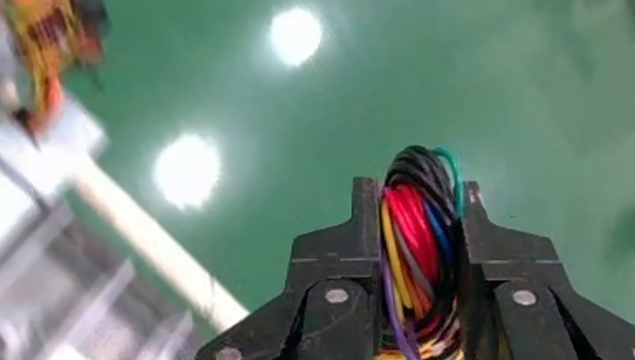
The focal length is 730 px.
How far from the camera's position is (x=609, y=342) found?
0.10 metres

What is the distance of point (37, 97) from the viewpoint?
0.52 metres

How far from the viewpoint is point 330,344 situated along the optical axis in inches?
3.94

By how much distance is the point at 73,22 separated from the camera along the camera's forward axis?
510mm

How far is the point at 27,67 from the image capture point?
0.52 meters

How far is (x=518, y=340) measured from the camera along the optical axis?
0.10 metres

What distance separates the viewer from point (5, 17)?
523mm

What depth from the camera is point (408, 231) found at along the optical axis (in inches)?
5.67
